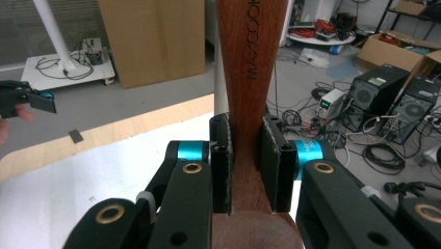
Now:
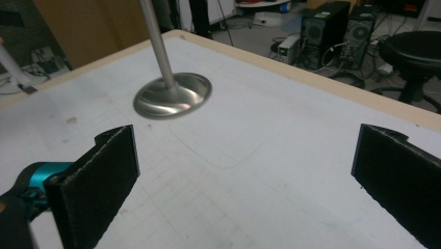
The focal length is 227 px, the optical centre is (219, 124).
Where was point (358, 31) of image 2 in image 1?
[412, 108]
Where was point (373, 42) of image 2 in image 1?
[426, 117]
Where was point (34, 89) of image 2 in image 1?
[81, 138]
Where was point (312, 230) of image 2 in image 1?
out of view
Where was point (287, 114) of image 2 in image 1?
out of view
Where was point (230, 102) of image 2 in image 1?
out of view
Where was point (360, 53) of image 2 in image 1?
[408, 130]
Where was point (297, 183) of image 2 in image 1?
out of view
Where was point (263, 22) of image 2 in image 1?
[310, 60]
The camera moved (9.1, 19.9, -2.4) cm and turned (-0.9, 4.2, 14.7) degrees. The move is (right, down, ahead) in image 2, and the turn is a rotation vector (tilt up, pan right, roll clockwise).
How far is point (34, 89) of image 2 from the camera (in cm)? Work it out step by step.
Match in image 1: (81, 138)
Lens distortion: small
Without the rotation = (81, 138) rotated by (0.9, -4.2, -14.7) degrees = (66, 173)
Disparity in y = 173 - 89 = 84 px
Pixels from centre = 173 - 124 = 49 px
Depth = (focal length * move down - pixels from centre * move ahead) / disparity = (227 * 19.9 - 49 * (-2.4)) / 84 = (4517.3 - (-117.6)) / 84 = 4634.9 / 84 = 55.2 cm
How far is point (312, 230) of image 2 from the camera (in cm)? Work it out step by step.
Match in image 1: out of view, so can't triangulate
Estimated depth: about 21.2 cm
